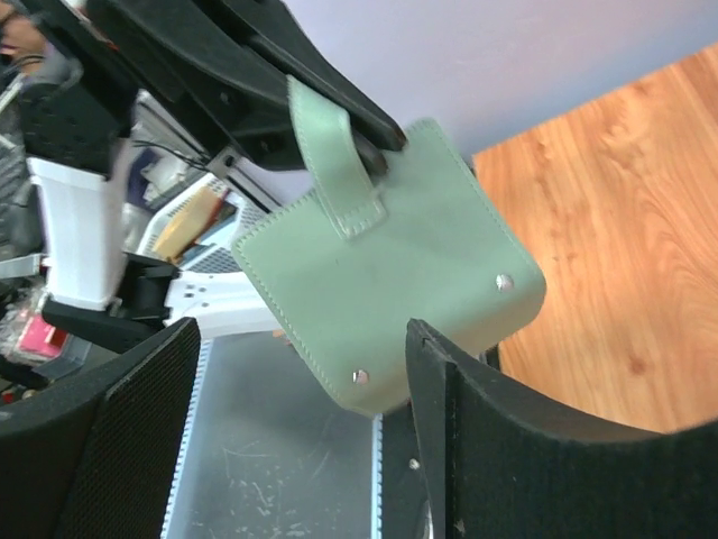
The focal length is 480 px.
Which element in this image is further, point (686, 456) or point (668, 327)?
point (668, 327)

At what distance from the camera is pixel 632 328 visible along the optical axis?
1.443 ft

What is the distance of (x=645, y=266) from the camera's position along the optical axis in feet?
1.516

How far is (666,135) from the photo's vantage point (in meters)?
0.522

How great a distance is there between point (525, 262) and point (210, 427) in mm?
616

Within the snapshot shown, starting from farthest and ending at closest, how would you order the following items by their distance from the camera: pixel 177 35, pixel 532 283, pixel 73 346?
pixel 73 346 > pixel 532 283 > pixel 177 35

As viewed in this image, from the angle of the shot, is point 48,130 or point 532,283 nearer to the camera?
point 532,283

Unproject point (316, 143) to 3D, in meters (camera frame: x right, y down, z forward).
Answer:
(-0.016, -0.048, 0.182)

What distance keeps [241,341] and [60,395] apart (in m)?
0.710

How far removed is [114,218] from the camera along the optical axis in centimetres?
36.7

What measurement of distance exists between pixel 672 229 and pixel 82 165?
0.501 metres

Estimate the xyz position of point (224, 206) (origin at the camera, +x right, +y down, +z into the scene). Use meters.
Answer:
(-0.261, -0.123, 0.920)

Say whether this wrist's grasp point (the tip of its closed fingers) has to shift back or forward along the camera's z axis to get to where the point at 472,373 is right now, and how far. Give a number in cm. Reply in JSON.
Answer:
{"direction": "back", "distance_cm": 4.8}

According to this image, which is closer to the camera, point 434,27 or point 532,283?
point 532,283

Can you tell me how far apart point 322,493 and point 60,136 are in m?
0.434

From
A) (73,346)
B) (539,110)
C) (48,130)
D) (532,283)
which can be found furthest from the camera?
(73,346)

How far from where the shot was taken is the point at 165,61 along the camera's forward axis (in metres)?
0.189

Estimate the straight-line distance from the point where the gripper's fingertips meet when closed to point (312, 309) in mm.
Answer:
56

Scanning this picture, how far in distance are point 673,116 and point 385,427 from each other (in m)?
0.449

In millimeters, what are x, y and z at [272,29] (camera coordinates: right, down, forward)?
(-34, -93, 184)

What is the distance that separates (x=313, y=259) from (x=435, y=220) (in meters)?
0.054

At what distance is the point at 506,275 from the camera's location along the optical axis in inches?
8.38

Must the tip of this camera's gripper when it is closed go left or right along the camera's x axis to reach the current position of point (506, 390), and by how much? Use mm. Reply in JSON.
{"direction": "right", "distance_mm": 45}

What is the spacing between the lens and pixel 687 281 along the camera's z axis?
435 mm

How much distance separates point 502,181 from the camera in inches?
24.58

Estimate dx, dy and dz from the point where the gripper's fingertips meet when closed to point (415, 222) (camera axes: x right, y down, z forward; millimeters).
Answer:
(41, -38, 57)

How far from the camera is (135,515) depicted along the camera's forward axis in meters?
0.094
